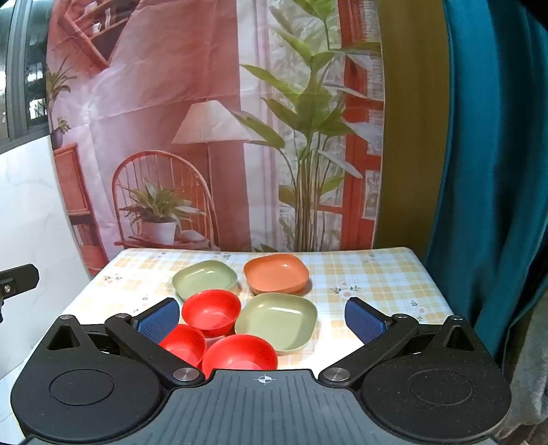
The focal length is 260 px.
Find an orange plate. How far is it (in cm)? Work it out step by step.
Position in the image: (276, 272)
Edges: (244, 273), (309, 273)
Span in the image = 309 − 244 = 65 px
Real span ≈ 15.4 cm
Depth = focal length × real span ÷ span in the image = 260 × 15.4 ÷ 65 = 61.6 cm
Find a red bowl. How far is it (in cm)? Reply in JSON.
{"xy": [240, 351], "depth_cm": 40.0}
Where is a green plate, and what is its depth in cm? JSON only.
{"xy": [282, 319], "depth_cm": 49.6}
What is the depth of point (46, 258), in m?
0.912
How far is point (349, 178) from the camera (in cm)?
67.5
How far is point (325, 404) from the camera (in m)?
0.047
